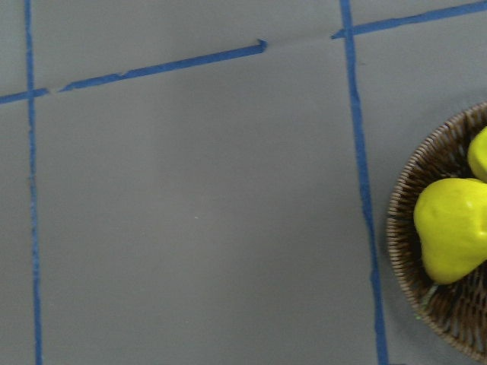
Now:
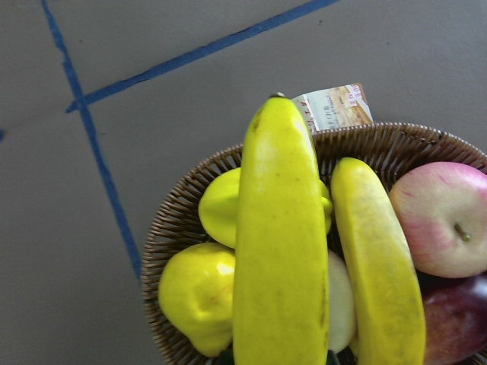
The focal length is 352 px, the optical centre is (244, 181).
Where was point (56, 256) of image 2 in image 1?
[290, 162]
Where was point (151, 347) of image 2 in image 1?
[360, 264]
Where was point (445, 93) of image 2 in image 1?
out of view
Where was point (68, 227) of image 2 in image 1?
[307, 140]
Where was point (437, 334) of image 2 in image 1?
out of view
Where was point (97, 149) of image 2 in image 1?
[353, 76]
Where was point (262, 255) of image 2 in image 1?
out of view
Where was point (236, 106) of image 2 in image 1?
out of view
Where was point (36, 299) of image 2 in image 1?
[262, 195]
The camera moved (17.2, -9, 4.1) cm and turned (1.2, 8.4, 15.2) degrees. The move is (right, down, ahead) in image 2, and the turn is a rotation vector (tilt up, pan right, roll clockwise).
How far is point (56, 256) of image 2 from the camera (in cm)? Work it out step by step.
Same point in image 1: (290, 162)
Lens distortion: small
Corrected for the turn = (290, 162) rotated by (-1.2, -8.4, -15.2) degrees = (233, 165)
Parallax in x = 233 - 56 = 177 px
Pixels from centre = 233 - 244 = -11 px
Depth = (focal length × move right - pixels from centre × move ahead) / parallax = (352 × 17.2 - (-11) × 4.1) / 177 = (6054.4 - (-45.1)) / 177 = 6099.5 / 177 = 34.5 cm
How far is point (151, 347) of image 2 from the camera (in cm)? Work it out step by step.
Same point in image 1: (360, 264)
Lens distortion: small
Corrected for the turn = (360, 264) rotated by (-1.2, -8.4, -15.2) degrees = (324, 243)
Parallax in x = 324 - 151 = 173 px
Pixels from centre = 324 - 244 = 80 px
Depth = (focal length × move right - pixels from centre × move ahead) / parallax = (352 × 17.2 - 80 × 4.1) / 173 = (6054.4 - 328) / 173 = 5726.4 / 173 = 33.1 cm
